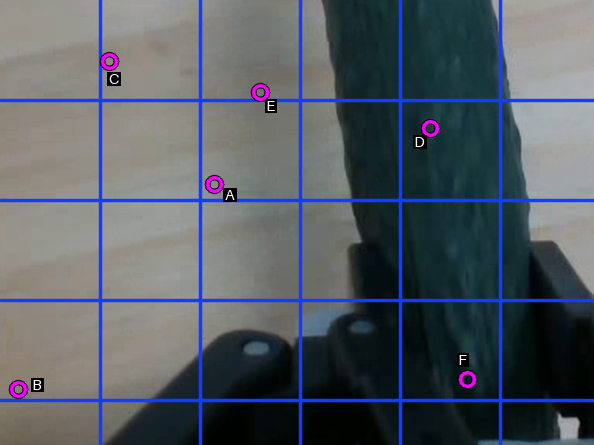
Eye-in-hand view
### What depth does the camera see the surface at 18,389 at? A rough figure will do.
11 inches.

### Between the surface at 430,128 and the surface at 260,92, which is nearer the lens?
The surface at 430,128.

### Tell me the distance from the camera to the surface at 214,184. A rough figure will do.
11 inches.

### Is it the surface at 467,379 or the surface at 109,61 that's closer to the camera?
The surface at 467,379.

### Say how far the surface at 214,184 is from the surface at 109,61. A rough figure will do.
2 inches.

